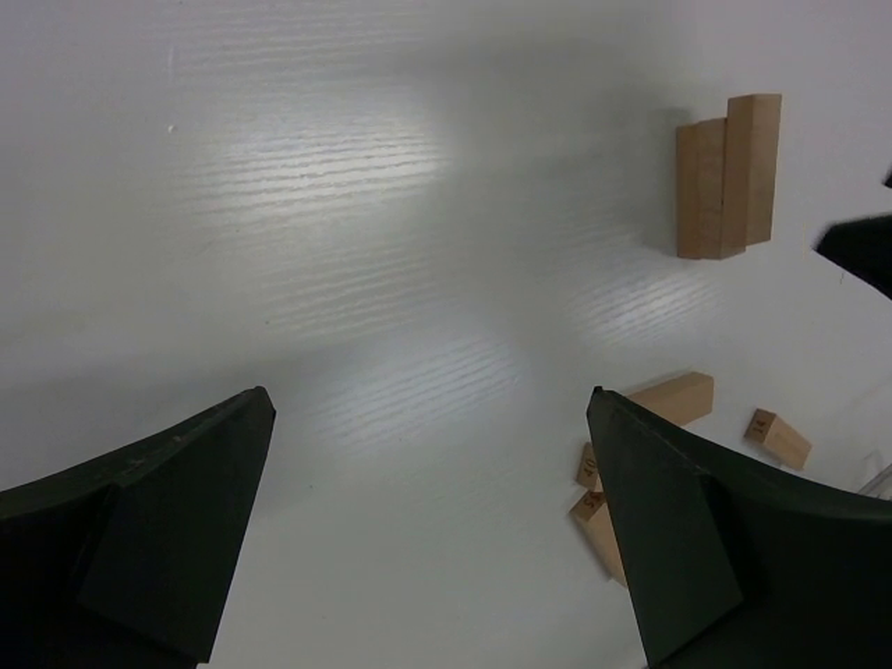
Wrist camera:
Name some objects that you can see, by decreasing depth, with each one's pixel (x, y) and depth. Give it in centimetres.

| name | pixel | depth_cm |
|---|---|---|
| wooden block | [765, 428] | 39.6 |
| wooden block | [685, 399] | 33.2 |
| wooden block | [701, 232] | 30.6 |
| wooden block | [753, 120] | 26.8 |

